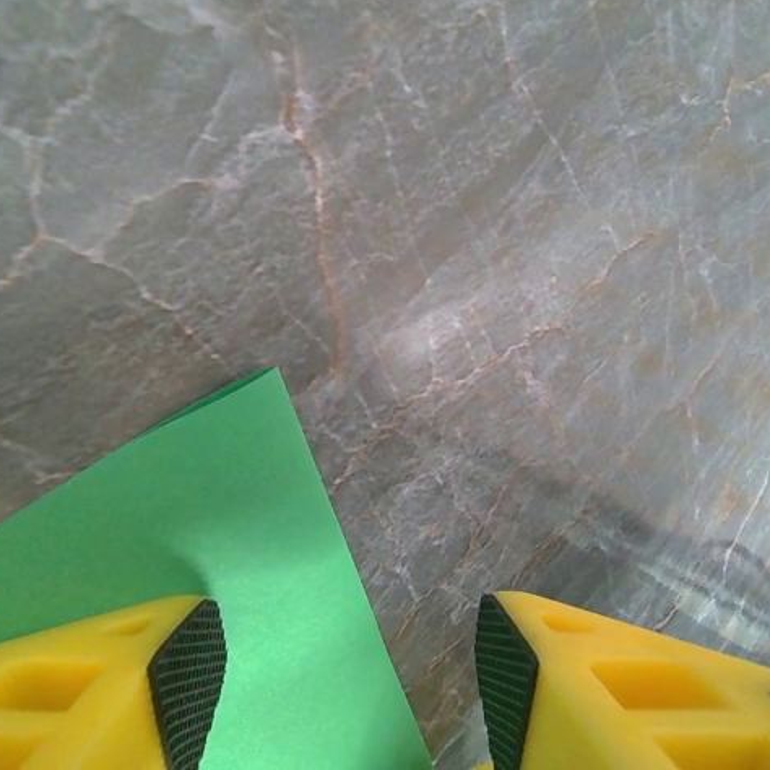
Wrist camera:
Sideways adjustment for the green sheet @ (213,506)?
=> 0.017 m to the left.
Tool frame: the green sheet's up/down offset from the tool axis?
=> 0.019 m up.
